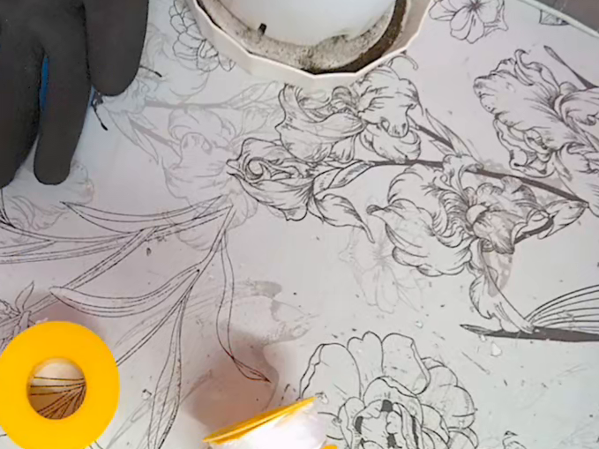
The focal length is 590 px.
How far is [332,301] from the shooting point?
0.341 metres

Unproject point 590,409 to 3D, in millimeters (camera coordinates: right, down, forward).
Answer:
(163, 102, 372)

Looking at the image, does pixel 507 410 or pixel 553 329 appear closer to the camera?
pixel 507 410

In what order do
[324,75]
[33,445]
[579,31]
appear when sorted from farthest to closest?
[579,31] → [324,75] → [33,445]

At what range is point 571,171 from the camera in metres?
0.423

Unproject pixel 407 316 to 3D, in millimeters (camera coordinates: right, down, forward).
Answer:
(58, 50, 353)

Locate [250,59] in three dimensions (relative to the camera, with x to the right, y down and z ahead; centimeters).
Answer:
(-3.2, -8.9, 36.2)

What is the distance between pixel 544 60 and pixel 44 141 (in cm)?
32.9

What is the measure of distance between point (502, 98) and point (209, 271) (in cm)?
22.4

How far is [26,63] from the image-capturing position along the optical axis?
30.1 centimetres

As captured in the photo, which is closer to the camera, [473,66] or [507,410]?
[507,410]

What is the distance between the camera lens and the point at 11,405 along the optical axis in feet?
0.799

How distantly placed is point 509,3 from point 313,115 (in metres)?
0.167

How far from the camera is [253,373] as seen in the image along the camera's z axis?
0.312 m

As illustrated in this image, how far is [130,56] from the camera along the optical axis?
31.9cm

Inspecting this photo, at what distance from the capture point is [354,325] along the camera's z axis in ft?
1.116

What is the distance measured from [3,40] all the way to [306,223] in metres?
0.188

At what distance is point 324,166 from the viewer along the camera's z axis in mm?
366

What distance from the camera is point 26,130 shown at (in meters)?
0.294

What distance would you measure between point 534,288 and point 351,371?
5.05 inches

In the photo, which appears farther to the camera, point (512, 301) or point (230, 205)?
point (512, 301)

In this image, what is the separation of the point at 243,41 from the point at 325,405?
0.665ft

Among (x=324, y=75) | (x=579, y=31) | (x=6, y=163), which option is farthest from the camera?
(x=579, y=31)
